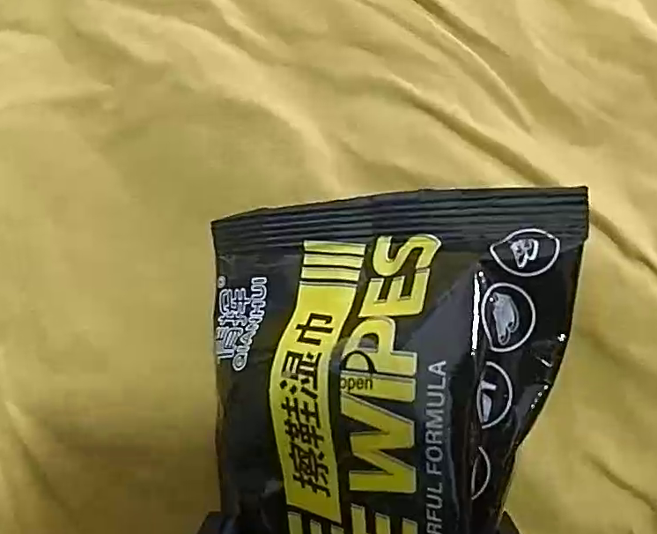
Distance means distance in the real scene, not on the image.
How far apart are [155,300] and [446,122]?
3.24 inches

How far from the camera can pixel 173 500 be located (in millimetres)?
117

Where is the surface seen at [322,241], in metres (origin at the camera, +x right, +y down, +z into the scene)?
(-0.001, -0.005, 0.100)

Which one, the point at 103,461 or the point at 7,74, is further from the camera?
the point at 7,74

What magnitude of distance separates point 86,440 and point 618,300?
0.133 meters

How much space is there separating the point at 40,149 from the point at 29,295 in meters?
0.043

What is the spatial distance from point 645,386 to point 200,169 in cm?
11.9

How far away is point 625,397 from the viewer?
0.106m

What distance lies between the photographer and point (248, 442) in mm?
94

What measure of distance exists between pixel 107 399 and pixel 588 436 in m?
0.115

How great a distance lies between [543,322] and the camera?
0.084 meters

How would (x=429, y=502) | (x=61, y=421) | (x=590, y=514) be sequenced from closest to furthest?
1. (x=429, y=502)
2. (x=590, y=514)
3. (x=61, y=421)

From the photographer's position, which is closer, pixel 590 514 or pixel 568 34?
pixel 590 514

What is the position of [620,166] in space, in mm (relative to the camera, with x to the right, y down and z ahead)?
(71, -28, 119)

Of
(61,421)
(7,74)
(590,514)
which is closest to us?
(590,514)

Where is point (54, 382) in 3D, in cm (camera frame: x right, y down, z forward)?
(-7.2, 2.7, 12.6)

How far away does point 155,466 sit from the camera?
0.391 feet

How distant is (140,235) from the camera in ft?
0.432

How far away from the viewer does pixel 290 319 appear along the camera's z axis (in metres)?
0.096

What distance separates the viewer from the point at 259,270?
103 millimetres

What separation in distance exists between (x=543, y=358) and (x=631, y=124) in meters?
0.077

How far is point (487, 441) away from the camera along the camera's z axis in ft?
0.270

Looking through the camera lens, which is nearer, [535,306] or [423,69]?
[535,306]
